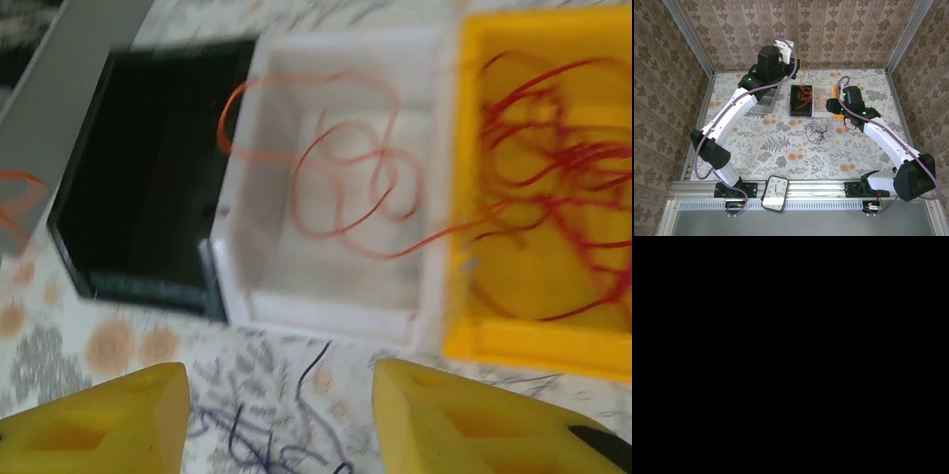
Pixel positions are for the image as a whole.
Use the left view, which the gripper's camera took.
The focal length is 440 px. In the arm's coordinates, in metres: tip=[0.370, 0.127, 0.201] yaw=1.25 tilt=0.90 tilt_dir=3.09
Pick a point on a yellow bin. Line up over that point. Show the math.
Yellow bin: pixel (509, 338)
Going straight down, the gripper lands at: (378, 398)
Offset right in the image ≈ 0.068 m
Offset up in the image ≈ 0.024 m
Image right, in the arm's axes = (cos(yaw), sin(yaw)) = (cos(1.25), sin(1.25)) = (0.315, 0.949)
Image up, in the arm's axes = (-sin(yaw), cos(yaw)) = (-0.949, 0.315)
Move = offset right · image right + offset up · image up = 0.068 · (0.315, 0.949) + 0.024 · (-0.949, 0.315) = (-0.001, 0.072) m
New position = tip + move = (0.370, 0.127) + (-0.001, 0.072) = (0.369, 0.199) m
Length of the move = √((-0.001)² + 0.072²) = 0.072 m
Lined up to begin with (within 0.02 m)? 0.072 ≥ 0.02, so no
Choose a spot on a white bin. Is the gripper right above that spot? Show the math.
White bin: pixel (346, 309)
Going straight down, the gripper lands at: (378, 398)
Offset right in the image ≈ -0.008 m
Offset up in the image ≈ 0.044 m
Image right, in the arm's axes = (cos(yaw), sin(yaw)) = (cos(1.25), sin(1.25)) = (0.315, 0.949)
Image up, in the arm's axes = (-sin(yaw), cos(yaw)) = (-0.949, 0.315)
Move = offset right · image right + offset up · image up = -0.008 · (0.315, 0.949) + 0.044 · (-0.949, 0.315) = (-0.044, 0.006) m
New position = tip + move = (0.370, 0.127) + (-0.044, 0.006) = (0.326, 0.133) m
Length of the move = √((-0.044)² + 0.006²) = 0.044 m
Lined up (within 0.02 m)? 0.044 ≥ 0.02, so no
